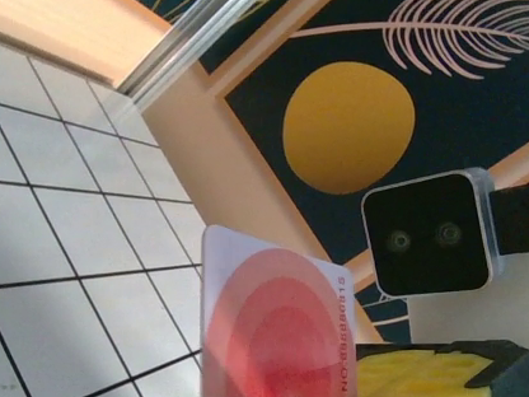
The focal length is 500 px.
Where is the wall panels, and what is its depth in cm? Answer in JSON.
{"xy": [490, 65], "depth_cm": 60.6}
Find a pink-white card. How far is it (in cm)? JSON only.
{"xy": [267, 345], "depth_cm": 9.4}
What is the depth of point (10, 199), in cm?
42.7
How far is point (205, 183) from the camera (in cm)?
77.1
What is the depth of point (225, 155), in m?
0.76
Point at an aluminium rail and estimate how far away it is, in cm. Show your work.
Pixel: (197, 33)
Endpoints: (189, 8), (218, 38)
Size in the image = sqrt((218 - 189)^2 + (38 - 8)^2) = 42 px
Physical size: about 5.8 cm
Distance from the camera = focal length * physical size / size in the image = 500 * 5.8 / 42 = 69.0 cm
